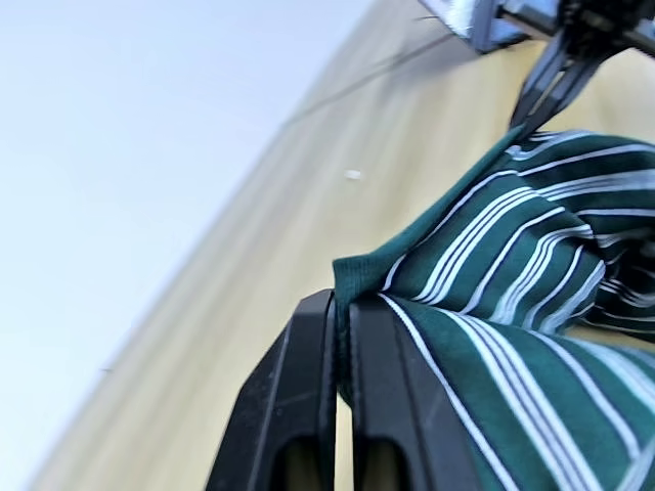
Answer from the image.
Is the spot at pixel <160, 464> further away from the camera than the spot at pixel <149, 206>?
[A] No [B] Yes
A
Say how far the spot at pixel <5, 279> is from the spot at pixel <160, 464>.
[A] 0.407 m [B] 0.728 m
A
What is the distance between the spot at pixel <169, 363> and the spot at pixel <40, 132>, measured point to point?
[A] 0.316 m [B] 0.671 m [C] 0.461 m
C
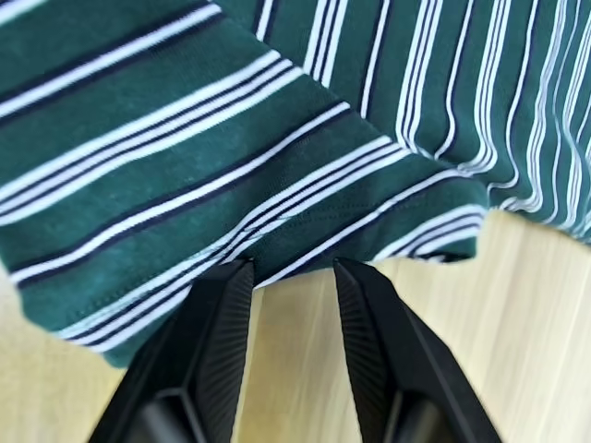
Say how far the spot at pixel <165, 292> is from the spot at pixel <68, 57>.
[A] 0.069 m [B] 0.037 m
A
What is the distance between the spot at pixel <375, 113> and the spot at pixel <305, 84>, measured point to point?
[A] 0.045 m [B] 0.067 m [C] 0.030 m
C
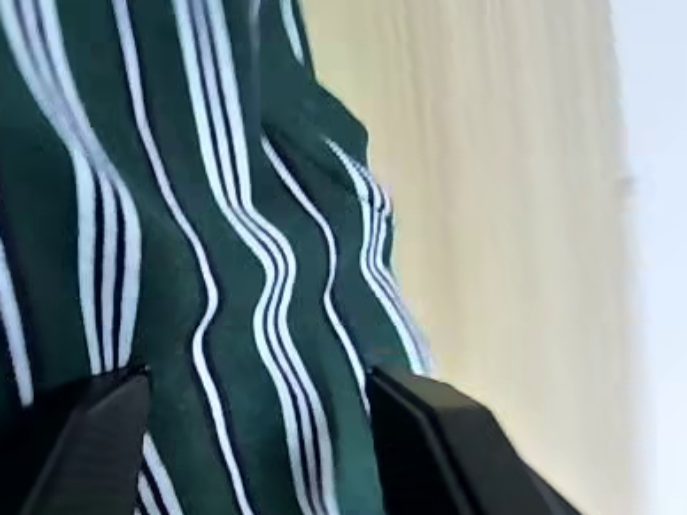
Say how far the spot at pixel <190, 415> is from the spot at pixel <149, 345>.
0.017 m
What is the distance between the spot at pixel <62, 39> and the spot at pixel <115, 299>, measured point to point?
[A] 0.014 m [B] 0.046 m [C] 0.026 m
B
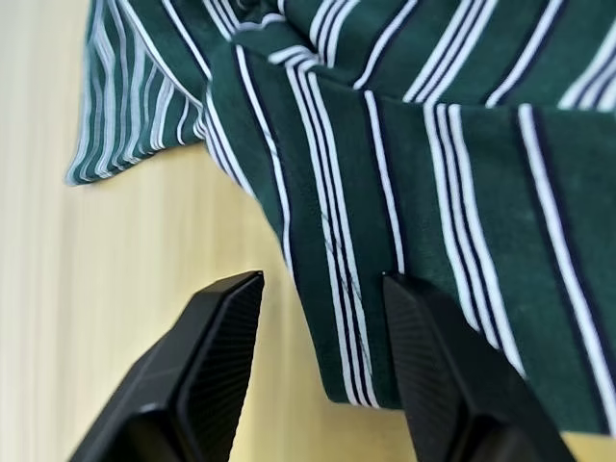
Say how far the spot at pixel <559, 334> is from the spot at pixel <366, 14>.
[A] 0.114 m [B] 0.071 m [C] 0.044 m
A
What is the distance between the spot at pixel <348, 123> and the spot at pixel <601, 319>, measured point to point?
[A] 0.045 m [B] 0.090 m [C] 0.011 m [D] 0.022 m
B
